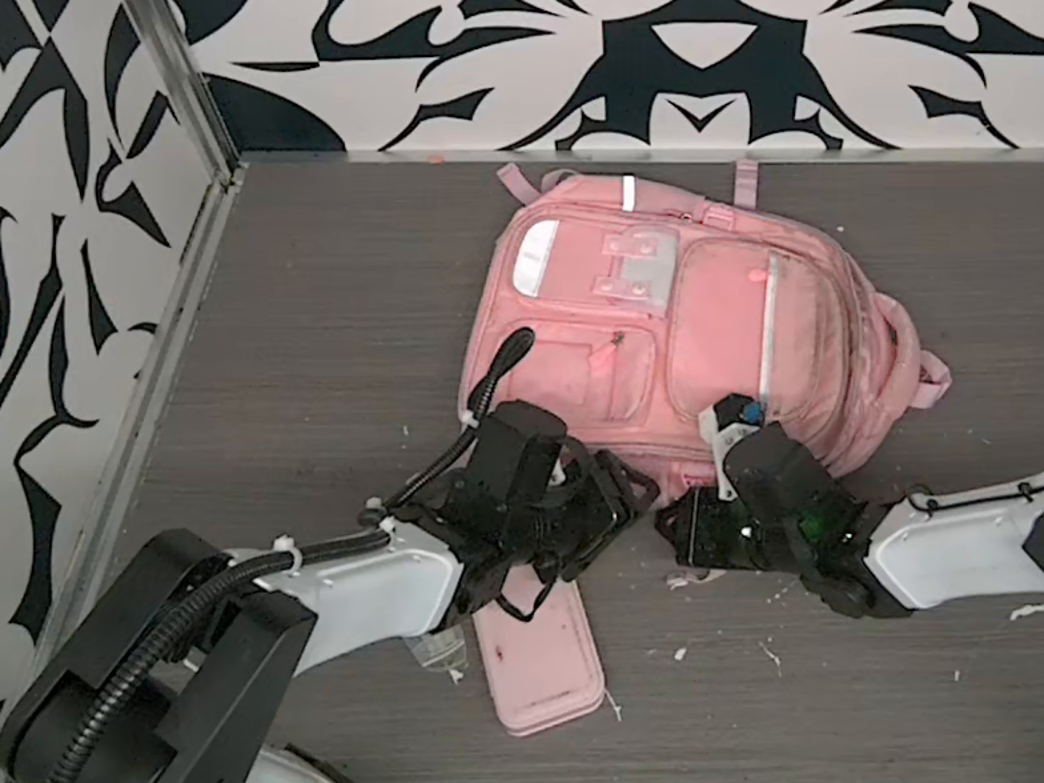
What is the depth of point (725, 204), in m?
1.176
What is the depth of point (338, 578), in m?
0.537
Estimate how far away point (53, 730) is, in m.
0.443
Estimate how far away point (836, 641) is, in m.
0.872
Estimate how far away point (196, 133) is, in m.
1.211
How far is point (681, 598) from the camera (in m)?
0.895
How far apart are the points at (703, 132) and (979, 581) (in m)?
0.753
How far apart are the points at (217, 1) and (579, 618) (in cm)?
76.9
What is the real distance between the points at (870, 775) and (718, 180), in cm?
65.5
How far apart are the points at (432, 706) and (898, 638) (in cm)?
40.1
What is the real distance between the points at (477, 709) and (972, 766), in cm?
40.5
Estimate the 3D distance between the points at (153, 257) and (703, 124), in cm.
66.6
